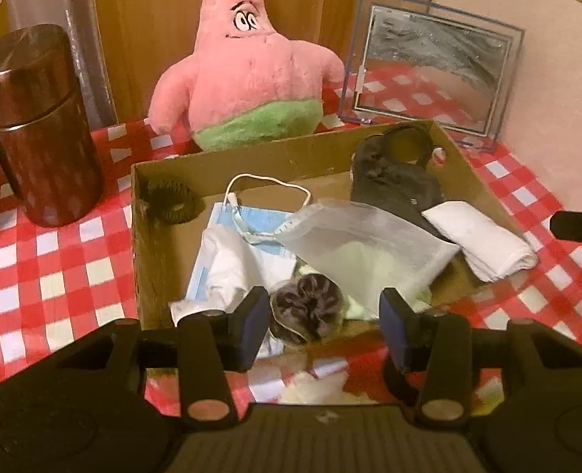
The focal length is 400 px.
<question>camera to the checked counter at 42,278 distance pls
Report lengths in millimeters. No need to be exact.</question>
<answer>358</answer>
<question>The dark scrunchie at 307,307 is how far from the checked counter at 42,278 (millimeters)? No need to be exact.</question>
<answer>275</answer>
<question>Checking: how far is the point at 25,32 from the point at 305,48 (millimeters)? No need to be exact.</question>
<answer>319</answer>
